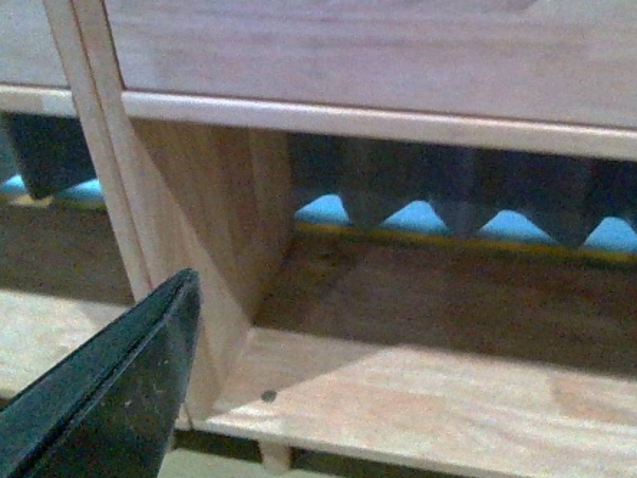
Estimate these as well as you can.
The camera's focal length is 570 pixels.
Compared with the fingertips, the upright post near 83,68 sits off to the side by 20.3 cm left.
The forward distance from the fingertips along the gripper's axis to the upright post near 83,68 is 27.3 cm.
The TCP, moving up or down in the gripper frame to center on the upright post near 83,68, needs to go 6.2 cm down.
